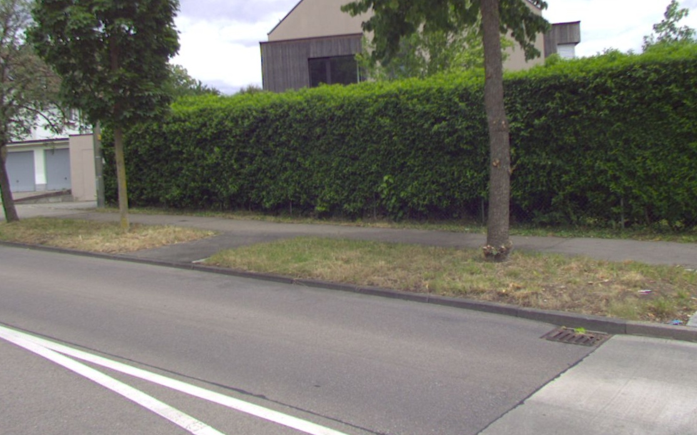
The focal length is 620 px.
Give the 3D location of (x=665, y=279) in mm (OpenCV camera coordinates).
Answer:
(3474, 648, 7062)

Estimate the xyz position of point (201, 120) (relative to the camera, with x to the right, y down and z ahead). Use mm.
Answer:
(-3951, -2519, 16493)

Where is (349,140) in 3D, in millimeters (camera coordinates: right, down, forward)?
(17, -1650, 13623)

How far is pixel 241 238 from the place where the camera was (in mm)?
12121

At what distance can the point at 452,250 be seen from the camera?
919 centimetres

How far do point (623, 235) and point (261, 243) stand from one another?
609 centimetres

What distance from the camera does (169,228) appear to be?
13.5 metres

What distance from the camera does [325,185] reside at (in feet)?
46.4

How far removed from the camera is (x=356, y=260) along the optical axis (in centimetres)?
881

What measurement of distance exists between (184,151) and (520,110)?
9567 millimetres

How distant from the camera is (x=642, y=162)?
33.4 ft

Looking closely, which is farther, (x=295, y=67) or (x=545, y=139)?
(x=295, y=67)

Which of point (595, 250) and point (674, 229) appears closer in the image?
point (595, 250)

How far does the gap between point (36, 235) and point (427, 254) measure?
8.98 metres

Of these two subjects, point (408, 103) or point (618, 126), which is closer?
point (618, 126)

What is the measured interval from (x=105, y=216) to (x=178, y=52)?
6.45 meters

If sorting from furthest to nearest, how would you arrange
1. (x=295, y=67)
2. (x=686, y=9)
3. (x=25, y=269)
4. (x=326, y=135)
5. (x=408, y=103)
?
1. (x=295, y=67)
2. (x=686, y=9)
3. (x=326, y=135)
4. (x=408, y=103)
5. (x=25, y=269)

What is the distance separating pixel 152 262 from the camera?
9950 millimetres

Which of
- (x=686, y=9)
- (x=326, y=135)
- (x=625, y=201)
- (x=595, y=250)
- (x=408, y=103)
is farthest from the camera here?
(x=686, y=9)

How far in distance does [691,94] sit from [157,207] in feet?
46.2

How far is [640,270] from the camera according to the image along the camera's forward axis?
24.5 feet

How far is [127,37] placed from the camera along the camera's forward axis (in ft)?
37.4

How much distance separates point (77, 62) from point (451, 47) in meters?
9.46
